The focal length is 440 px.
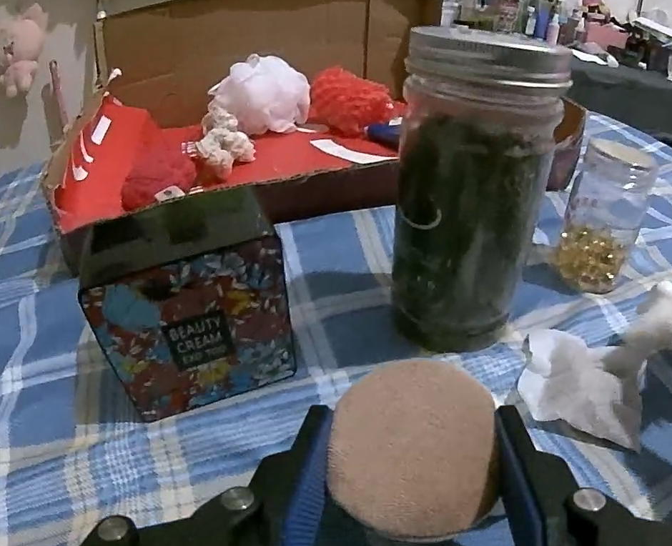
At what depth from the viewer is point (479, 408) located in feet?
0.354

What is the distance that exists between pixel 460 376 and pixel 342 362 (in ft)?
0.231

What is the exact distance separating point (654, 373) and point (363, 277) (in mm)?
152

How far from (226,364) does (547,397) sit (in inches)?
4.83

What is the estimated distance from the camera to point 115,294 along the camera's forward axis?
122mm

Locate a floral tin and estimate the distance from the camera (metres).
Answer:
[190,311], 0.136 metres

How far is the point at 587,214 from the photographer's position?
199 millimetres

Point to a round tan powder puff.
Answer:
(415,457)

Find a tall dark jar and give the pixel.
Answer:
(469, 211)

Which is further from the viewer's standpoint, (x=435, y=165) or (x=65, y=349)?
(x=65, y=349)

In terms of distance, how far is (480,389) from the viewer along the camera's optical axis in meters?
0.112

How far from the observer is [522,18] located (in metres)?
1.213

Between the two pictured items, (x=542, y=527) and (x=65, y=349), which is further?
(x=65, y=349)

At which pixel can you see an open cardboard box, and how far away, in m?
(240, 25), 0.391 m

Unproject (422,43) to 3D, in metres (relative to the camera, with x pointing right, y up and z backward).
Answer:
(0.024, 0.073, -0.123)

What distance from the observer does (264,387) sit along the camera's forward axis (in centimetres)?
16.8

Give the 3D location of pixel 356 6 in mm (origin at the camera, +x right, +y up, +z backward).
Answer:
(10, 290, -415)

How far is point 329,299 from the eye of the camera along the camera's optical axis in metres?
0.208

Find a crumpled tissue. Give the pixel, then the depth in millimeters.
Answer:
(580, 389), 150 millimeters

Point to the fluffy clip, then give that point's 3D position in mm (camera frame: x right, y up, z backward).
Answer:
[662, 311], at (128, -13, -139)

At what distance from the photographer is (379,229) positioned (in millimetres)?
243

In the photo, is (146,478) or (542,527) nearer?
(542,527)

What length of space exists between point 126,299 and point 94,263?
0.018 m
